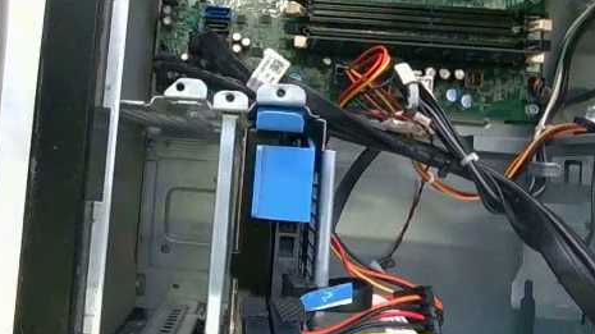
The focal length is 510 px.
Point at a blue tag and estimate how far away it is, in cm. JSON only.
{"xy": [328, 298], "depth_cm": 17.3}
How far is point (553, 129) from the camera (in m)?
0.290
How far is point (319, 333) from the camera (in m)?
0.177
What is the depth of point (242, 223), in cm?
18.3
